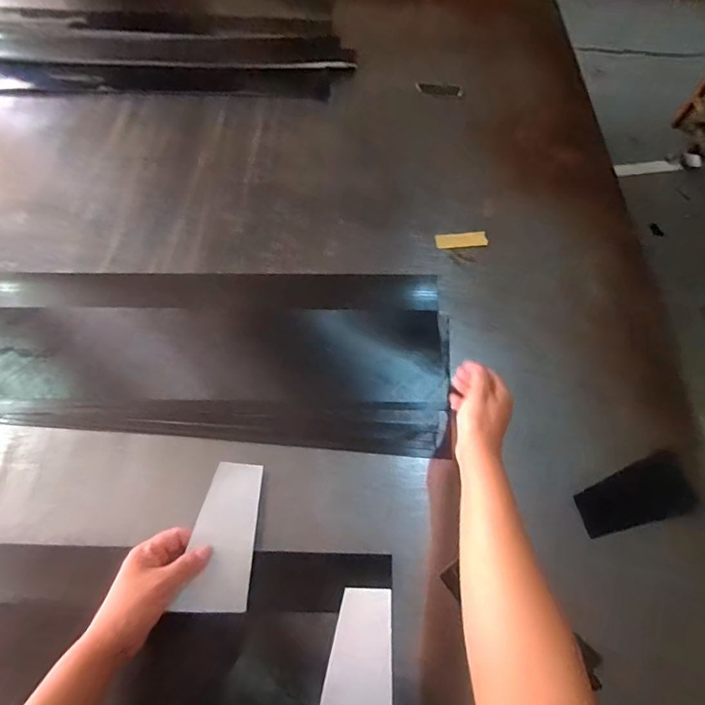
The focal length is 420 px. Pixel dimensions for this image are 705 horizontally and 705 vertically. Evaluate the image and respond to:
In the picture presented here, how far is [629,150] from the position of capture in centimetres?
193.5

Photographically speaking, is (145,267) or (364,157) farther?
(364,157)

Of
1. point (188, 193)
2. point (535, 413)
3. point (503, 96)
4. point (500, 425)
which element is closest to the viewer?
point (500, 425)

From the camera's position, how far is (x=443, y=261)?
0.676 metres

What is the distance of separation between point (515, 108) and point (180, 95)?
2.158ft

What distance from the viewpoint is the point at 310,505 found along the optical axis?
540 millimetres

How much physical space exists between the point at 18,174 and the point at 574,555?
105.4 centimetres

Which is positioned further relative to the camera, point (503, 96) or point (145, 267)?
point (503, 96)

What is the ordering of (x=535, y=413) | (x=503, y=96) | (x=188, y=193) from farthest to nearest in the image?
(x=503, y=96) > (x=188, y=193) > (x=535, y=413)

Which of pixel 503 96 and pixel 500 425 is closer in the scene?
pixel 500 425

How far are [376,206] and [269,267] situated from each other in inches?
8.67

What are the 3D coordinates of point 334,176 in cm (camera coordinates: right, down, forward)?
(-3.2, -32.0, 76.9)

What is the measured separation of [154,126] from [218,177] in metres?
0.199

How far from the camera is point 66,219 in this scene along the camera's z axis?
2.288ft

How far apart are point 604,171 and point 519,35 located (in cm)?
40.5

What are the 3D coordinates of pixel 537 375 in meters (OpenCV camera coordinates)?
(0.255, 0.032, 0.585)

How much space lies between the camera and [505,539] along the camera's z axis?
1.201 feet

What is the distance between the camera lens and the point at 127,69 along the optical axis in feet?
2.776

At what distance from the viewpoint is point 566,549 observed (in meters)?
0.497

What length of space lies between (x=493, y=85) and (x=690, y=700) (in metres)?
0.974

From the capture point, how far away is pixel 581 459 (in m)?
0.532

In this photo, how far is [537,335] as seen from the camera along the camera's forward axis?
23.88 inches

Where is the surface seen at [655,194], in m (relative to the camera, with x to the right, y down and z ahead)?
(1.263, -0.660, 1.770)
